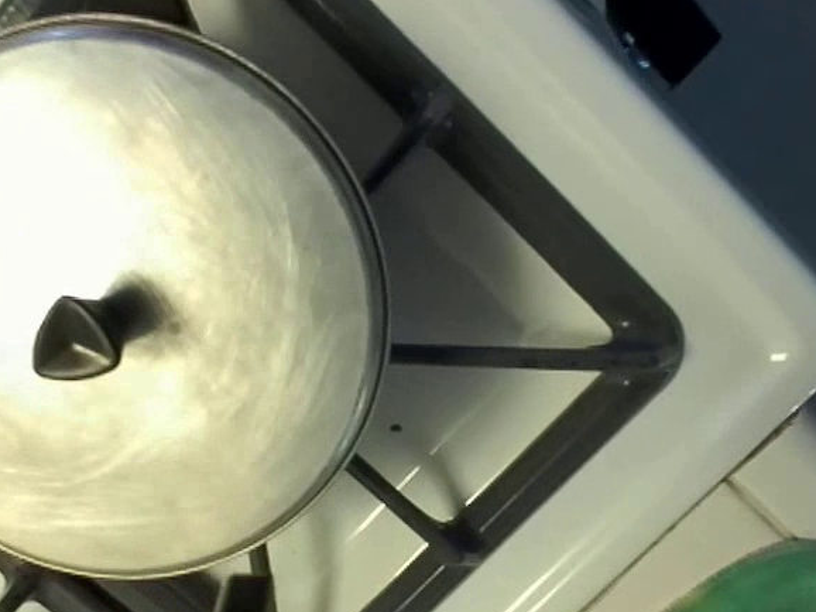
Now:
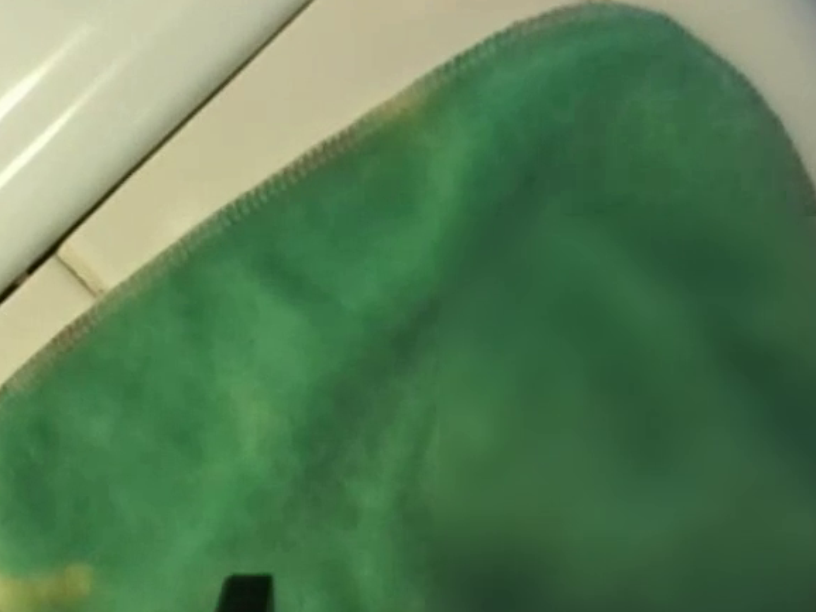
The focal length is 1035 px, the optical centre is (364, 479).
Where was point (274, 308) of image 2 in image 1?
out of view
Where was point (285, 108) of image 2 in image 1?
[631, 598]
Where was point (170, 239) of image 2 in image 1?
out of view
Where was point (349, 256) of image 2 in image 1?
out of view
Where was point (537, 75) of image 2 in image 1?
[760, 581]
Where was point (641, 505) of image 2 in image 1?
out of view
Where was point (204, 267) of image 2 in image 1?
out of view
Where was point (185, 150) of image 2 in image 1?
out of view
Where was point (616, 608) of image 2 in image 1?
out of view
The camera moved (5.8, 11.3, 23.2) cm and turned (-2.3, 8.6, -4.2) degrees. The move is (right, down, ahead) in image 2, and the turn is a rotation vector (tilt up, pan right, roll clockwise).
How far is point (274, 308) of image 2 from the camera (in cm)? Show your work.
In image 1: out of view, so can't triangulate
Depth by eye ≈ 21.2 cm
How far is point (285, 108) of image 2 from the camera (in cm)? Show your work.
In image 1: (631, 598)
Lens distortion: small
With the camera's turn undone = (631, 598) rotated by (2.3, -8.6, 4.2) degrees = (462, 567)
Shift in y = 567 - 108 = 459 px
Pixels from centre = 567 - 479 = 88 px
Depth = (focal length * move down - pixels from centre * move ahead) / shift = (1035 * 11.3 - 88 * 23.2) / 459 = (11695.5 - 2041.6) / 459 = 9653.9 / 459 = 21.0 cm
